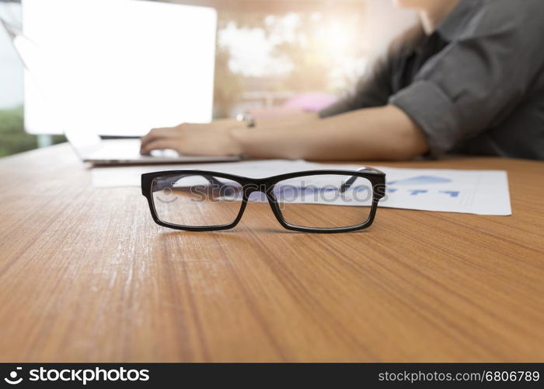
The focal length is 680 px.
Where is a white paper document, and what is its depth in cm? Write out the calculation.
Position in the image: (397, 184)
Edge pixels: (92, 169), (509, 194)
Span in pixels = √((509 - 92)² + (194 - 169)²) = 418 px
Physical span ≈ 29.5 cm
Distance from the camera = focal length · physical span / span in pixels = 680 · 29.5 / 418 = 48.0 cm
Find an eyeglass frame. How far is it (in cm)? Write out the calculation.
Position in the image: (272, 199)
Edge pixels: (144, 194), (384, 194)
Span in pixels = 384 - 144 = 240 px
Physical span ≈ 13.2 cm
Distance from the camera = focal length · physical span / span in pixels = 680 · 13.2 / 240 = 37.4 cm
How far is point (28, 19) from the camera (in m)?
0.618
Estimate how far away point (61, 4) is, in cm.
64.8
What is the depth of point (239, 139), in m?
0.636
